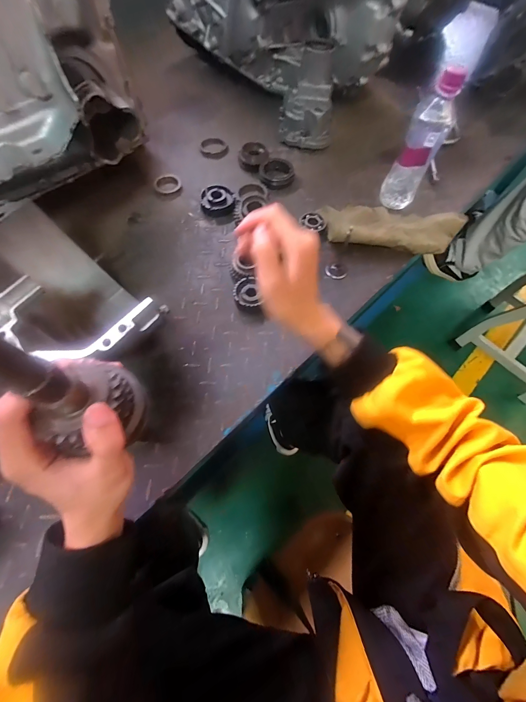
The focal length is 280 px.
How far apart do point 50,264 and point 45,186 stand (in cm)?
22.0

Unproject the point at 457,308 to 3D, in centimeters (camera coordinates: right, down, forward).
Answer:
(83.7, -18.2, 121.6)

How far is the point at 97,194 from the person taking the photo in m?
0.554

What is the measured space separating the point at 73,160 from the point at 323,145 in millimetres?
508

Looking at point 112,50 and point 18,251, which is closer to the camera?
point 18,251

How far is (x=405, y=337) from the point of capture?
120.9 centimetres

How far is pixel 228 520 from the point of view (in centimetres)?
89.4

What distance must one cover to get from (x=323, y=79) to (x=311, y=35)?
0.493 ft

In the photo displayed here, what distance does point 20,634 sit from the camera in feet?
0.641

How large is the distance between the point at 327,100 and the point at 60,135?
1.719 feet

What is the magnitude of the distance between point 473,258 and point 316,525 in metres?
1.001

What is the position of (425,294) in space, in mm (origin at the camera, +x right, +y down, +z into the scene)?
(672, -231, 1165)

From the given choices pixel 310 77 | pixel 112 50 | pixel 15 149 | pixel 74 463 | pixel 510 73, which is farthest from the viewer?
pixel 510 73

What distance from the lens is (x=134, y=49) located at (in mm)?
744

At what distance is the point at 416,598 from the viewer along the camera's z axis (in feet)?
1.238

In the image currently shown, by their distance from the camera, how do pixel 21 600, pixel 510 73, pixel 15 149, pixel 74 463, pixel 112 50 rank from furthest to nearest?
pixel 510 73 → pixel 112 50 → pixel 15 149 → pixel 21 600 → pixel 74 463

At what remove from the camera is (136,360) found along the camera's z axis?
40.5 cm

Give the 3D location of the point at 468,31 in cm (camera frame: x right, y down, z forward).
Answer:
(60.5, -94.0, 83.5)

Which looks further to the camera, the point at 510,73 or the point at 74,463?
the point at 510,73

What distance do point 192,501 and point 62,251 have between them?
0.765m

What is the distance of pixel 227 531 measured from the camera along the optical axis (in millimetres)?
889

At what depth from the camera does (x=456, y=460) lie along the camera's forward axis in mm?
280

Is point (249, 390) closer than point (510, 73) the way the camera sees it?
Yes
